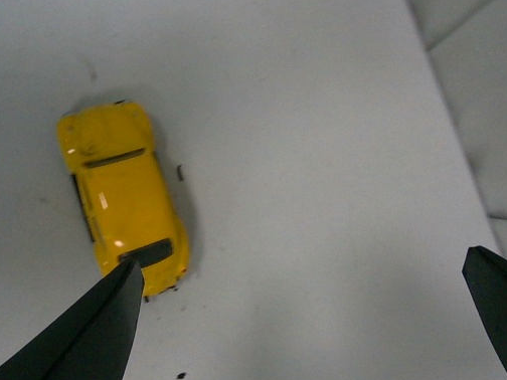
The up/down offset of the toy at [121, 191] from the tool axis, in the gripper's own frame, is 3.5 cm down.
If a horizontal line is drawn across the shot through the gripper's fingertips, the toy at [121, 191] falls above it.
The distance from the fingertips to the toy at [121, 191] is 11.7 cm.
